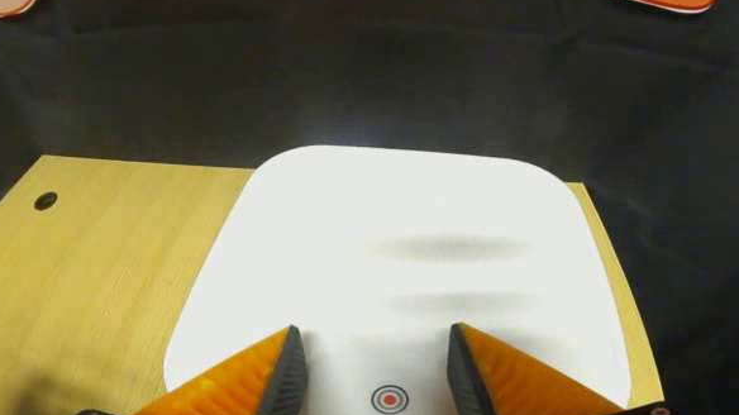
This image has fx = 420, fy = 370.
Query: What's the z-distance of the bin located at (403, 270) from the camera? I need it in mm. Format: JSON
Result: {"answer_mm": 198}
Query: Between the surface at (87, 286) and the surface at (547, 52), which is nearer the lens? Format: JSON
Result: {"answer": "surface at (547, 52)"}
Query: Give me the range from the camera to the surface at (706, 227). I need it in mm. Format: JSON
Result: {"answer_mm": 470}
